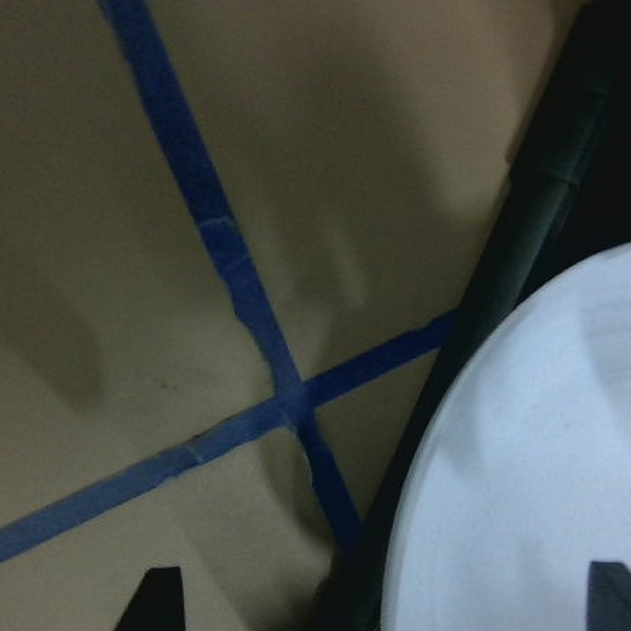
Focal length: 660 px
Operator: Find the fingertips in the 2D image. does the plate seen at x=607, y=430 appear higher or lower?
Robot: In the 2D image, the plate seen at x=607, y=430 appears higher than the fingertips.
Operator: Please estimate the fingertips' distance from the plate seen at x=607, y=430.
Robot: My estimate: 98 millimetres.
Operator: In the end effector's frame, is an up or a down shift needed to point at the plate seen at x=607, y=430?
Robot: Shift up.
